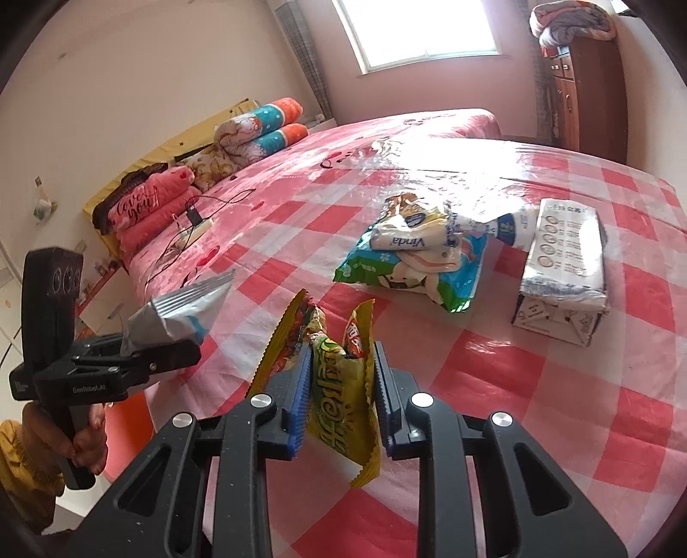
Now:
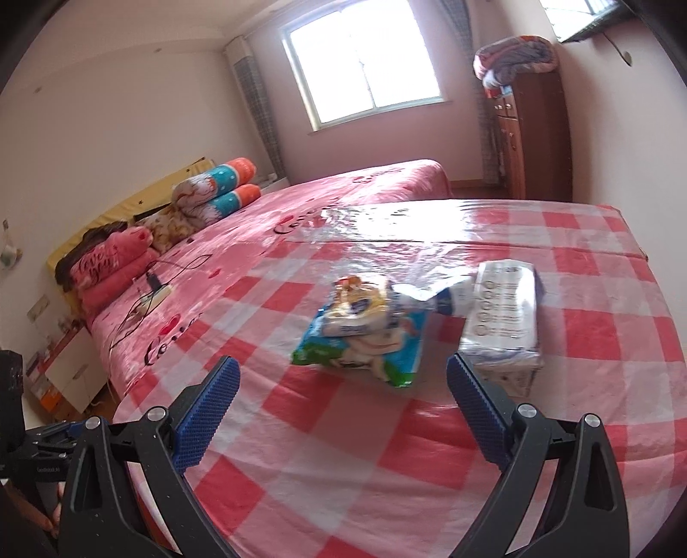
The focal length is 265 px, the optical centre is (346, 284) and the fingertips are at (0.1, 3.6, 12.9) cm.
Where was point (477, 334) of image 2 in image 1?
[541, 265]
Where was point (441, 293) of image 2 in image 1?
[502, 217]
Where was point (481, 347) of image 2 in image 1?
[547, 277]
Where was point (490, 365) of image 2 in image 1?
[555, 299]
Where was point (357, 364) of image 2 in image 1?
[408, 283]
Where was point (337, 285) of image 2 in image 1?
[389, 201]
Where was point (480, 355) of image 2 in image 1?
[546, 285]
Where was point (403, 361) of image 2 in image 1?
[459, 284]
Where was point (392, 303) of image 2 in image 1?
[452, 219]
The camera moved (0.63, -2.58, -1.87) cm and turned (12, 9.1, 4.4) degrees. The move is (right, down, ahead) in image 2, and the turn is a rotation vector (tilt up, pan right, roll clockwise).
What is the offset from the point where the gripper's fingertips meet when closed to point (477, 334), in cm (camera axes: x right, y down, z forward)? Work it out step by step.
Same point in image 1: (541, 265)
Lens distortion: too large to triangulate
Estimated depth ≈ 16.6 cm
Right of the camera ≈ 9.1 cm
Down from the camera ≈ 3.5 cm
Offset = (right, down, depth) − fingertips = (9.1, 3.5, 16.6) − (0.1, 3.6, 12.9) = (9.0, -0.1, 3.7) cm
If I closed now, would that point be between the fingertips? no
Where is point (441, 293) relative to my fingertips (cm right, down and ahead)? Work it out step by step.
Same point in image 1: (502, 217)
Lens distortion: too large to triangulate
Estimated depth ≈ 20.0 cm
Right of the camera ≈ 7.5 cm
Down from the camera ≈ 0.7 cm
Offset = (right, down, depth) − fingertips = (7.5, 0.7, 20.0) − (0.1, 3.6, 12.9) = (7.4, -2.9, 7.1) cm
If I closed now, would that point be between the fingertips? no
